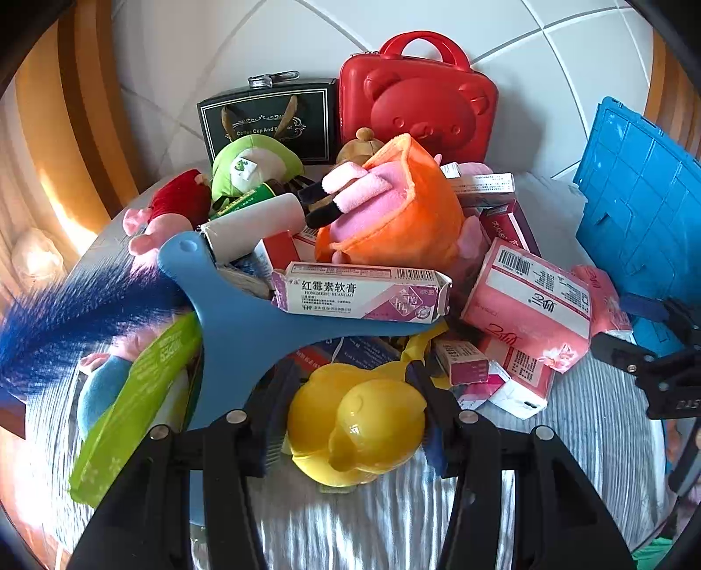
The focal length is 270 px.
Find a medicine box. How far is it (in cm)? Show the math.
Pixel: (359, 292)
Edge pixels: (273, 286), (448, 298)
Apparent size = sqrt((448 - 273)^2 + (298 - 286)^2) = 175 px
Physical size: about 11.6 cm
Depth = focal length * physical size / apparent size = 270 * 11.6 / 175 = 17.9 cm
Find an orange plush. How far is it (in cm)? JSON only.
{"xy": [403, 211], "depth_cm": 16.2}
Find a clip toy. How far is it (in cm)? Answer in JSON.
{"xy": [357, 423], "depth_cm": 8.0}
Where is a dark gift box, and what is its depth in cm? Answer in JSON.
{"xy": [267, 119], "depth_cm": 40.5}
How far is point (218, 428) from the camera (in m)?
0.07
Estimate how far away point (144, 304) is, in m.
0.15
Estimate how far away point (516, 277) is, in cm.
18.8
